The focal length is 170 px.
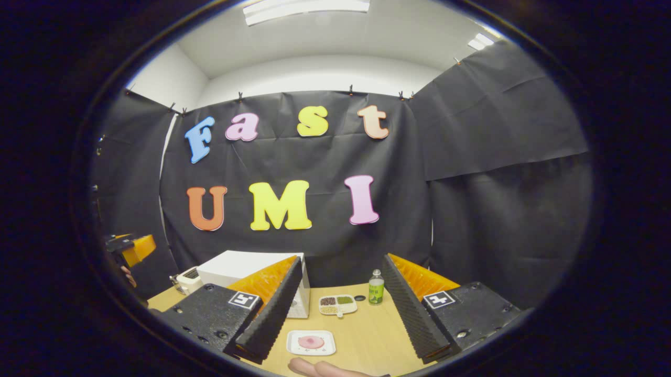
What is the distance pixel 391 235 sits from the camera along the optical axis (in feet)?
3.030

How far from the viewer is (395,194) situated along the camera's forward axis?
94.7cm

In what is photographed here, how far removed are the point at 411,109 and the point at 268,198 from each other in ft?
3.925

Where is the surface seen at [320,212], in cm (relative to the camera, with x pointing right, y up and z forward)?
(-9.0, -13.2, 93.1)

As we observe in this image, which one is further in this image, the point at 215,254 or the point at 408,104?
the point at 408,104

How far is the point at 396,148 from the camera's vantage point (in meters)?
0.951

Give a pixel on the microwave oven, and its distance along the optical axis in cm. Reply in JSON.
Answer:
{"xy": [235, 264], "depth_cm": 58.5}

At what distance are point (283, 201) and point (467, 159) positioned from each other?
101.9cm

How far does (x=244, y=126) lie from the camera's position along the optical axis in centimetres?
90.9

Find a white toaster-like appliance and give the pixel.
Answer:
[187, 280]

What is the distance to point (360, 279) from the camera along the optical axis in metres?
0.888

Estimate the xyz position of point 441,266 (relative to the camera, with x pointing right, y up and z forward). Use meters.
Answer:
(0.636, -0.512, 0.771)

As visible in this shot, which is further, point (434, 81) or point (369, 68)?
point (369, 68)

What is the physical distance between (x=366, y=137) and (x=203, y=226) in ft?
4.047

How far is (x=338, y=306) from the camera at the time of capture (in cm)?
56.2

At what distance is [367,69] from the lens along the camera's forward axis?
1128 millimetres

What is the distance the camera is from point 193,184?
2.708 ft

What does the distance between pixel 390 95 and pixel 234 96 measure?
123.8cm

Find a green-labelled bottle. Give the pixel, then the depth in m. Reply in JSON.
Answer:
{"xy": [376, 287], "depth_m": 0.556}
